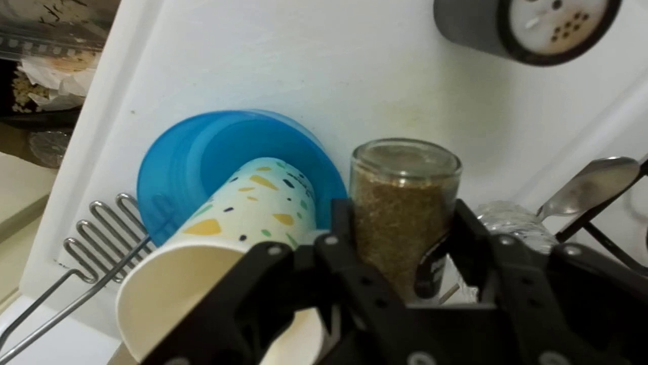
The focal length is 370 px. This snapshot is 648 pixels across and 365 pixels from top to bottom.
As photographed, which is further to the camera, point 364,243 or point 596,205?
point 596,205

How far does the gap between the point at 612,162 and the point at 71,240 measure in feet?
1.254

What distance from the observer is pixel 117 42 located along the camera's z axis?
218mm

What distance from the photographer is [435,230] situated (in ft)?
0.458

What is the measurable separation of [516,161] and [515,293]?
0.528 ft

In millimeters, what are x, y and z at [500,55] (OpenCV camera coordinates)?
(61, -45, 131)

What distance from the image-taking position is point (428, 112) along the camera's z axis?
0.222m

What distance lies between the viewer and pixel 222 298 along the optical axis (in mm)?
96

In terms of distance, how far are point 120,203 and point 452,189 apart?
226 mm

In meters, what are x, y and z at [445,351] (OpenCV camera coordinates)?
(0.026, 0.037, 0.082)

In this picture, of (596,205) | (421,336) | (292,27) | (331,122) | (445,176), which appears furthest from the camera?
(596,205)

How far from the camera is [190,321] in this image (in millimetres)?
88

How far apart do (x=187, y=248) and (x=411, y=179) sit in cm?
9.1

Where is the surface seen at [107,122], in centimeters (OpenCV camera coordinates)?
(-14.2, -3.9, 24.0)

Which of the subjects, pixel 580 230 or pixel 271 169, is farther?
pixel 580 230

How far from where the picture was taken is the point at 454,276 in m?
0.272

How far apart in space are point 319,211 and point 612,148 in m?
0.197

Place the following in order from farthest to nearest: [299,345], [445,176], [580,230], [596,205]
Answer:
[580,230] > [596,205] > [299,345] > [445,176]

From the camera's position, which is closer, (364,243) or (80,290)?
(364,243)

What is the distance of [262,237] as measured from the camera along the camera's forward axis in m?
0.142

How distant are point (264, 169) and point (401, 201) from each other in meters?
0.104

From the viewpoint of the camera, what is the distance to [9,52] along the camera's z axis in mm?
416

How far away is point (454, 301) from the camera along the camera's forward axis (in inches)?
11.07
